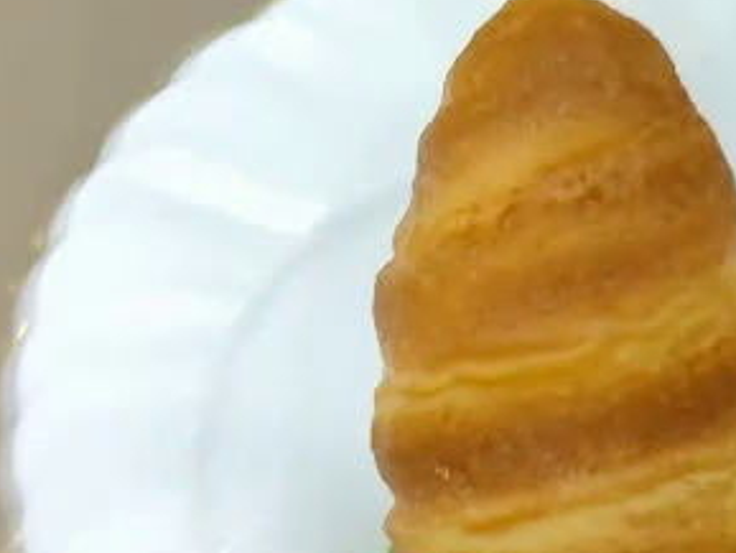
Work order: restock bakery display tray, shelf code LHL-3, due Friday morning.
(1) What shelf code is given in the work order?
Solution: LHL-3
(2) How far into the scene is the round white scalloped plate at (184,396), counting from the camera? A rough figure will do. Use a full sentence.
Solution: The z-distance from the camera to the round white scalloped plate at (184,396) is 15 centimetres.
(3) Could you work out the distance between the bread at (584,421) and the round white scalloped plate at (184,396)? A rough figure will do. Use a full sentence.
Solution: A string stretched from the bread at (584,421) to the round white scalloped plate at (184,396) would measure 8 centimetres.
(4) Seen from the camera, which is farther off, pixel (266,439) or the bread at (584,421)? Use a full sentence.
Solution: When pixel (266,439) and the bread at (584,421) are compared by camera distance, the farther is pixel (266,439).
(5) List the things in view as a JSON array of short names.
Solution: ["croissant", "white plate"]
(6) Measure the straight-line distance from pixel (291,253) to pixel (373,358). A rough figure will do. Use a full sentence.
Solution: The Euclidean distance from pixel (291,253) to pixel (373,358) measures 2 centimetres.
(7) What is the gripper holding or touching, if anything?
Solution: No gripper is visible in the photo, so it can't be seen holding or touching anything.
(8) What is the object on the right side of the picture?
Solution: It is a golden-brown croissant.
